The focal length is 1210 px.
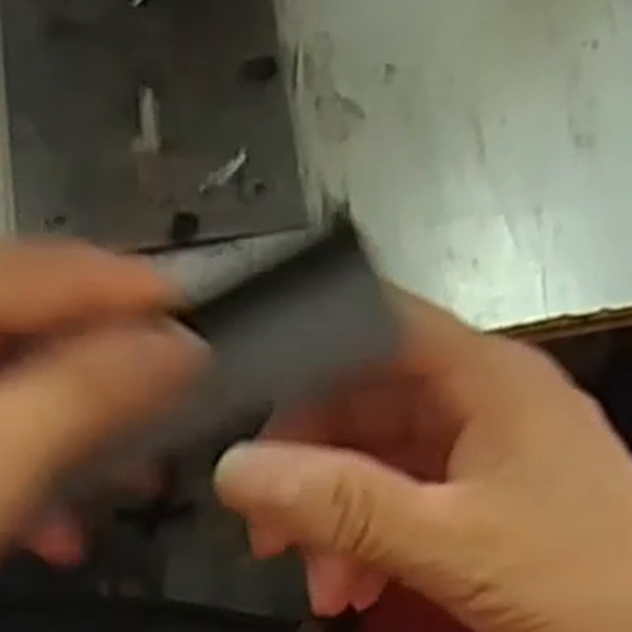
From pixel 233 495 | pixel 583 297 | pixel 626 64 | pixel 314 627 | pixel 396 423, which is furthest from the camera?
pixel 314 627

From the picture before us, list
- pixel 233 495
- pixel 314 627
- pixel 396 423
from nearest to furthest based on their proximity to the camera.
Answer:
pixel 233 495, pixel 396 423, pixel 314 627

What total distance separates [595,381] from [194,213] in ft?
0.972

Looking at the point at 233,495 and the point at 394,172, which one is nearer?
the point at 233,495

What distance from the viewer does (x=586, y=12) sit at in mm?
422

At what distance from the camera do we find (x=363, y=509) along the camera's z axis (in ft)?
0.864

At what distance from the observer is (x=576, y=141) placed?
1.318 ft

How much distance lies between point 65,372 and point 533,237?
182 mm

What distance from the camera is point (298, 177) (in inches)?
15.66

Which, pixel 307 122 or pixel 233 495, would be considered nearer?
pixel 233 495

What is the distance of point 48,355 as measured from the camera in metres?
0.259

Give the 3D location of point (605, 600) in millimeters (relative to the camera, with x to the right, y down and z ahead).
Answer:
(64, 63, 262)

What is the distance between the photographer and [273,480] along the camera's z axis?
0.262 metres

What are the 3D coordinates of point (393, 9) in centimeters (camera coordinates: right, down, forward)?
(2.7, -10.4, 42.7)

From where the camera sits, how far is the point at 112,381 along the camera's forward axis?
260 millimetres

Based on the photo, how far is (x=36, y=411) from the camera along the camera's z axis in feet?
0.817

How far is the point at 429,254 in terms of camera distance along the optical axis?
38.6 centimetres

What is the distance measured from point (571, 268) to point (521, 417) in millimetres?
118

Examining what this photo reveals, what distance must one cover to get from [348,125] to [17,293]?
179 millimetres

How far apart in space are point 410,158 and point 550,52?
6.3 cm

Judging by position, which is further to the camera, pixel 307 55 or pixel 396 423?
pixel 307 55

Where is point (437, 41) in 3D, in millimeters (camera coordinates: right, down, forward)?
(41, -92, 421)

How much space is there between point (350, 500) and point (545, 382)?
5.3 cm
